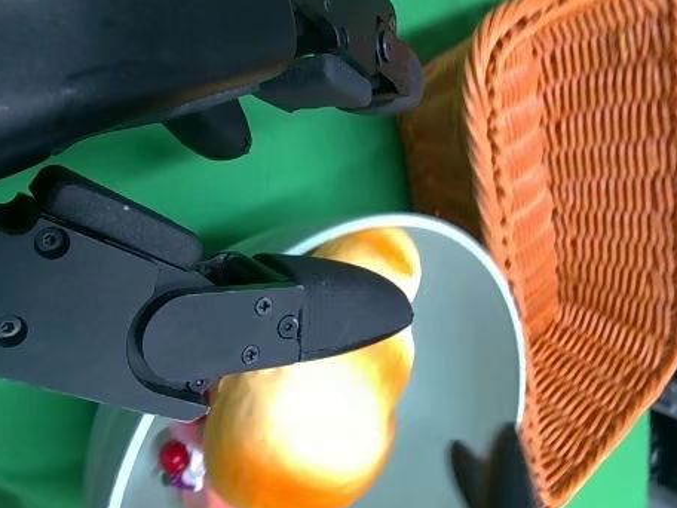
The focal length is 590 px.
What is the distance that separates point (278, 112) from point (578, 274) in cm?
27.9

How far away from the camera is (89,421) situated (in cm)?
24.9

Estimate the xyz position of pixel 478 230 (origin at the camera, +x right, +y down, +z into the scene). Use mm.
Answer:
(63, -11, 269)

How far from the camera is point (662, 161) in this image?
1.249 ft

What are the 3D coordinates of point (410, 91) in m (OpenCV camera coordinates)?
(0.023, -0.052, 0.187)

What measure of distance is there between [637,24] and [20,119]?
37.5cm

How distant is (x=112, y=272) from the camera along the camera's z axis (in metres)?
0.098

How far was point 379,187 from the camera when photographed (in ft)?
1.068

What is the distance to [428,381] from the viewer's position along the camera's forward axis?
0.330 meters

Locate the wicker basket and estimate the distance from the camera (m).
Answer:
(567, 167), 0.409 m

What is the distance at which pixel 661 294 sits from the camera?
1.380ft

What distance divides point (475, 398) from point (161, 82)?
27.4 cm

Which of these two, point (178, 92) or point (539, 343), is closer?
point (178, 92)

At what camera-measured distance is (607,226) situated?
0.417 m

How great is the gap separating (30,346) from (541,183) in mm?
377

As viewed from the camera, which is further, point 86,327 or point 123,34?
point 86,327

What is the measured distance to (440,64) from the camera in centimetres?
28.9

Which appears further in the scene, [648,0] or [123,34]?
[648,0]

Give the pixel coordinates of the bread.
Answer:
(300, 440)
